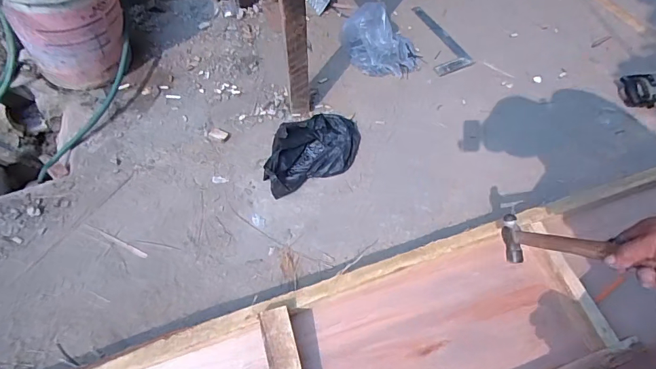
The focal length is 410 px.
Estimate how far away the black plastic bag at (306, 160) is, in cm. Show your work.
Opposite edges: (263, 167), (358, 129)
Physical size ≈ 29.0 cm
Size in pixels = sqrt((358 - 263)^2 + (167 - 129)^2) = 102 px
Depth = focal length * physical size / size in pixels = 410 * 29.0 / 102 = 116.6 cm
